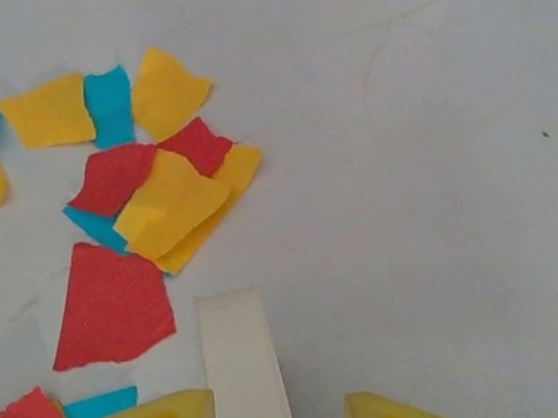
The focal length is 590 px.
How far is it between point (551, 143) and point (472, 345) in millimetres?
115

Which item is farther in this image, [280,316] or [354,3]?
[354,3]

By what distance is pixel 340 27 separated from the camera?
33.9 cm

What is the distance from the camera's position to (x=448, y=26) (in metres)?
0.334

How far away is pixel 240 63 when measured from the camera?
33.2cm

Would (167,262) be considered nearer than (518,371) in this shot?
No

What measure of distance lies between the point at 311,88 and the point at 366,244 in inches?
3.78

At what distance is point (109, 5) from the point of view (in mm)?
359

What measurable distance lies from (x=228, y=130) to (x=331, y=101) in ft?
0.189

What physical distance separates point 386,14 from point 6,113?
225 mm

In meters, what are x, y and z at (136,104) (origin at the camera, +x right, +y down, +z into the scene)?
(-0.079, -0.058, 0.324)

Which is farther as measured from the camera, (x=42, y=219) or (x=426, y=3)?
(x=426, y=3)

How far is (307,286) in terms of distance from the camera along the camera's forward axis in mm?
273

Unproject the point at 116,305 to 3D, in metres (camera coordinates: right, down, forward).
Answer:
(-0.076, 0.046, 0.274)

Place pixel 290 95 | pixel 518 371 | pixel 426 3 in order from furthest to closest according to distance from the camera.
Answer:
pixel 426 3 > pixel 290 95 > pixel 518 371

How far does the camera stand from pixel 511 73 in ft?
1.040

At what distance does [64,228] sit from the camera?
0.967ft

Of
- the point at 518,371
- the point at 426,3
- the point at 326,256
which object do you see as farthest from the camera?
the point at 426,3

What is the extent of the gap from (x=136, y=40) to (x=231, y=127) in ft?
0.285

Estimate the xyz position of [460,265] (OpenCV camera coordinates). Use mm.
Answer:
(84, 26, 272)

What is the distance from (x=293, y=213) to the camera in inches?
11.40

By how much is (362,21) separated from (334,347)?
189 mm

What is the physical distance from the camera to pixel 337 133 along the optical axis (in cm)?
30.8
